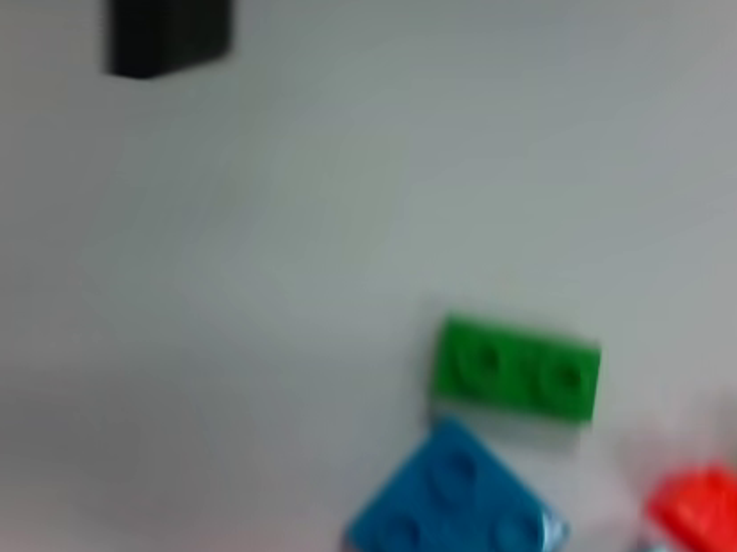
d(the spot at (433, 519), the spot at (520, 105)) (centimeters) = 8.9
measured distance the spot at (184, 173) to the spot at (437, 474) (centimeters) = 8.1
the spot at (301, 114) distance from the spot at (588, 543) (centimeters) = 10.5
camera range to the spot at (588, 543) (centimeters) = 22.1
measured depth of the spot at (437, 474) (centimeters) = 20.9
